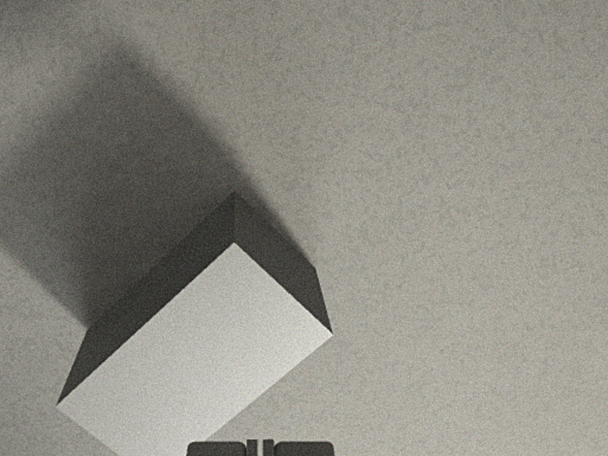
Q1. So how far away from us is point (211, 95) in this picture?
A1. Roughly 193 mm.

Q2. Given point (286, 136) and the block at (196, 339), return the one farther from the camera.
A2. Point (286, 136) is deeper.

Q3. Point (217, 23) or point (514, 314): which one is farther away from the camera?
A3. It's point (514, 314).

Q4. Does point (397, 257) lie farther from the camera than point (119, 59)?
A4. yes

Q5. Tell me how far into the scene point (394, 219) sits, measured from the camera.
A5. About 212 mm.

